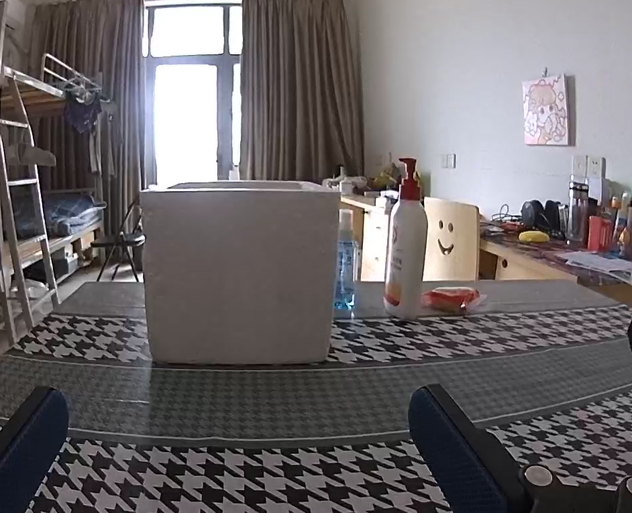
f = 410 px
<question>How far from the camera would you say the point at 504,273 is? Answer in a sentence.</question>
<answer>It's roughly 1.15 meters from the lens.</answer>
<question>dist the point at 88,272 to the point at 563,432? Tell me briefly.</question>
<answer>Estimated: 3.51 meters.</answer>
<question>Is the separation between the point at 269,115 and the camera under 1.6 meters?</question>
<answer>No</answer>
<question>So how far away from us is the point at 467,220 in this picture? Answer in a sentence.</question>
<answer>That's 1.27 meters.</answer>
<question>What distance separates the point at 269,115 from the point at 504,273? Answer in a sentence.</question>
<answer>I'd say 3.15 meters.</answer>
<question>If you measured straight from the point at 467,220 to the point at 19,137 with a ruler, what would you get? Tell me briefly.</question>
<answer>Estimated: 2.10 meters.</answer>
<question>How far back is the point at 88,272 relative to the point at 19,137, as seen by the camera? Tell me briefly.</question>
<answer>Just about 1.41 meters.</answer>
